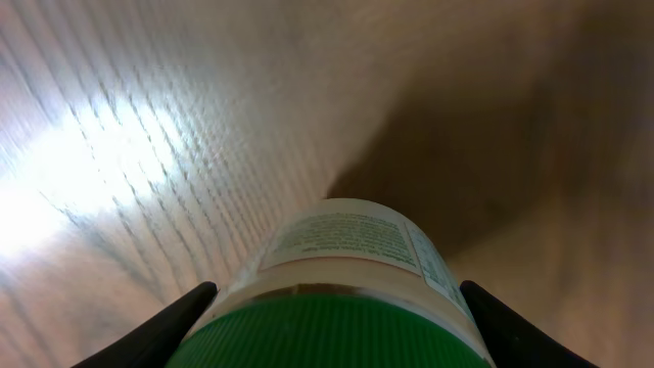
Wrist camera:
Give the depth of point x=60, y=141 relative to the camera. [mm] It's roughly 137 millimeters from the lens.
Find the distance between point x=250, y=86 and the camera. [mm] It's 129 millimeters away.
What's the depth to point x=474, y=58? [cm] About 12.4 centimeters.
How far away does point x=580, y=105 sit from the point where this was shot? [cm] I'd estimate 12.9 centimeters.
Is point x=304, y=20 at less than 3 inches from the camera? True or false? false
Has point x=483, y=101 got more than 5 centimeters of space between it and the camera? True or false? true
